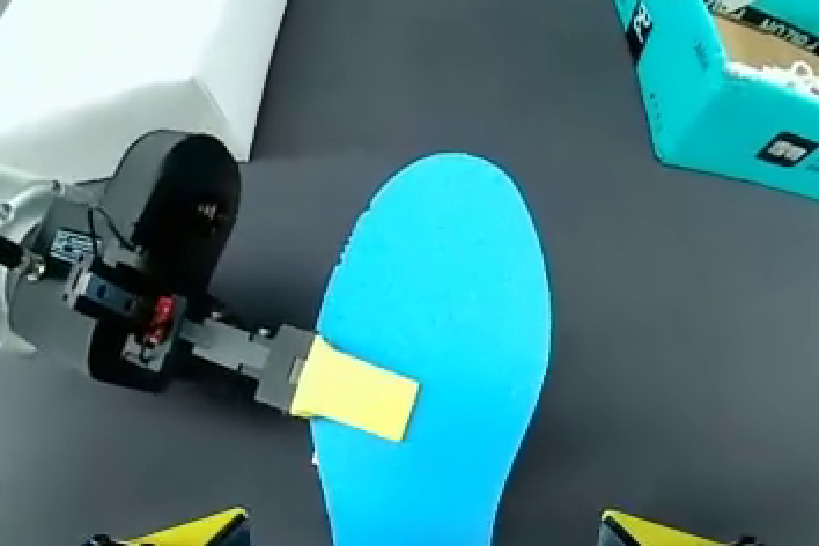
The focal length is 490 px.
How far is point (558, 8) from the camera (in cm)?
46.9
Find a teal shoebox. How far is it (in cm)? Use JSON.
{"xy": [725, 121], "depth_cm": 34.1}
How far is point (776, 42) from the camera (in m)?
0.470
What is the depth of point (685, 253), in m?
0.417
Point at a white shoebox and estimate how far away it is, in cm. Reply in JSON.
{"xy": [144, 33], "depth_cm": 29.8}
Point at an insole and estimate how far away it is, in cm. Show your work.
Location: (436, 292)
Endpoints: (316, 449), (513, 459)
Size in the image = √((513 − 316)² + (459 − 449)²) = 197 px
True size ≈ 6.6 cm
Depth = focal length × true size ÷ size in the image = 490 × 6.6 ÷ 197 = 16.4 cm
